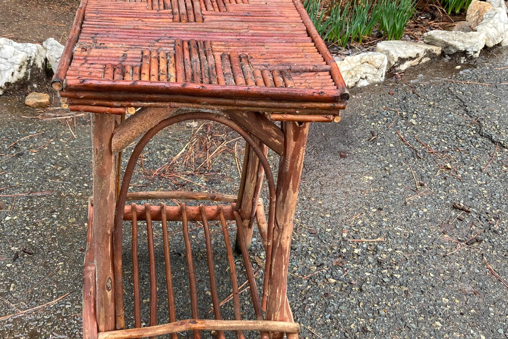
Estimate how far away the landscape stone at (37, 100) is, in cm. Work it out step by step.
Edges: (25, 99), (50, 102)
Actual size ≈ 16.2 cm
Apparent size = √((50 - 25)² + (102 - 99)²) = 25 px
Focal length ≈ 530 px
Depth = focal length · actual size / apparent size = 530 · 16.2 / 25 = 343.4 cm
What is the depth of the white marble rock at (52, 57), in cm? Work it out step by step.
Edges: (53, 38), (54, 72)
Actual size ≈ 22.2 cm
Apparent size = √((54 - 53)² + (72 - 38)²) = 34 px
Depth = focal length · actual size / apparent size = 530 · 22.2 / 34 = 346.1 cm
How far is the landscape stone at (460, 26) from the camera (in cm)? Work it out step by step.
Edges: (447, 28), (472, 28)
Actual size ≈ 21.3 cm
Apparent size = 472 - 447 = 25 px
Depth = focal length · actual size / apparent size = 530 · 21.3 / 25 = 451.6 cm
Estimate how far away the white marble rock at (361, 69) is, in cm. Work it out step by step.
Edges: (339, 70), (387, 59)
Actual size ≈ 36.0 cm
Apparent size = √((387 - 339)² + (70 - 59)²) = 49 px
Depth = focal length · actual size / apparent size = 530 · 36.0 / 49 = 389.4 cm
